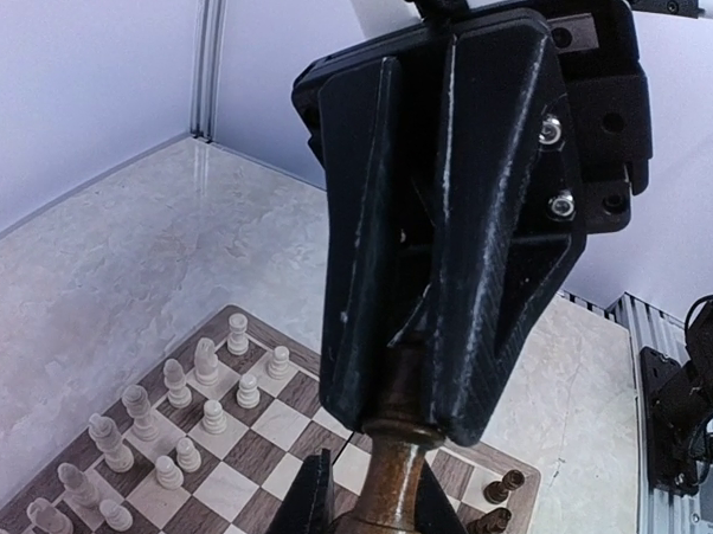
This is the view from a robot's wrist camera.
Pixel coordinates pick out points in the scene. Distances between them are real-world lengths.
the spot at pixel (141, 406) distance from the spot at pixel (261, 359) ... 10.8 centimeters.
foreground pick, the spot at pixel (141, 406) vs the spot at pixel (485, 346) ... The spot at pixel (485, 346).
the spot at pixel (238, 494) range from camera ... 22.2 centimeters.
